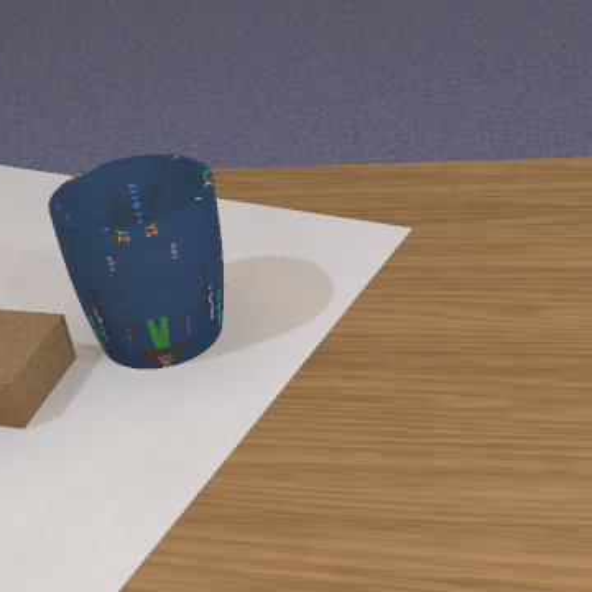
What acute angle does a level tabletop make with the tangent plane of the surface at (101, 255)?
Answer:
About 89°.
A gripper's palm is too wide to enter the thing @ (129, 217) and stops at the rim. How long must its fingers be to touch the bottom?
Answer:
About 68 mm.
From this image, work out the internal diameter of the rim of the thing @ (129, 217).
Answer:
About 63 mm.
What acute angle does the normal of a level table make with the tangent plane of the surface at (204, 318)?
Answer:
About 9°.
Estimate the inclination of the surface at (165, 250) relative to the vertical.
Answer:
About 1°.
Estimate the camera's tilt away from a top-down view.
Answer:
About 57°.
